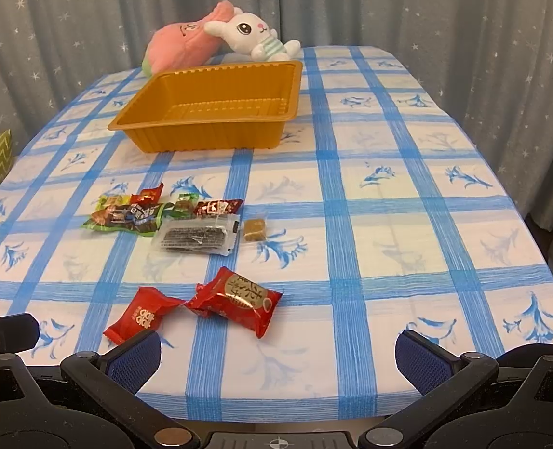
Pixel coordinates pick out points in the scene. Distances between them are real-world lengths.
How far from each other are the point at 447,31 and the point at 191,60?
0.707m

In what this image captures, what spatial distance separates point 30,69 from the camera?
0.891 metres

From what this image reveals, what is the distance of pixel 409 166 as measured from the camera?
0.450m

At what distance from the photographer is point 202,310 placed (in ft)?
0.951

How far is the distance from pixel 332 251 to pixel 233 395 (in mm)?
169

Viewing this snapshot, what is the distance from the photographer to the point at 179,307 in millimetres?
317

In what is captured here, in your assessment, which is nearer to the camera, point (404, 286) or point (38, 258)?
point (404, 286)

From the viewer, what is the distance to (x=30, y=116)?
1062 millimetres

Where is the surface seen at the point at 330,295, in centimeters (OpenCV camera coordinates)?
(4.8, 6.2, 31.4)

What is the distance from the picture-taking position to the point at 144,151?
0.529m

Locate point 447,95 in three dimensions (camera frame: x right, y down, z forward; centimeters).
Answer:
(53.6, -41.6, 99.7)

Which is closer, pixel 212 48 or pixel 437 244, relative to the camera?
pixel 437 244

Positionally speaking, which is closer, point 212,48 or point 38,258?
point 38,258

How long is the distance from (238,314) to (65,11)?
1070mm

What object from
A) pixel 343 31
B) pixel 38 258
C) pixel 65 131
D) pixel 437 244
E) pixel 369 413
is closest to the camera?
pixel 369 413

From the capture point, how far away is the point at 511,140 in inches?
42.46

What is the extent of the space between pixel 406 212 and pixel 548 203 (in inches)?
52.56

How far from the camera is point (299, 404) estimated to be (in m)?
0.244

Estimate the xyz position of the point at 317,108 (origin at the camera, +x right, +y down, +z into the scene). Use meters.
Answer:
(0.069, -0.197, 0.588)

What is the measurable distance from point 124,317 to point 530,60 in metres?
1.279

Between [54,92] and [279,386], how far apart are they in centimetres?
118.6

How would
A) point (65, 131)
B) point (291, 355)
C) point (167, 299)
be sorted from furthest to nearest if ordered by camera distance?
point (65, 131)
point (167, 299)
point (291, 355)

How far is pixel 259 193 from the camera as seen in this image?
431mm
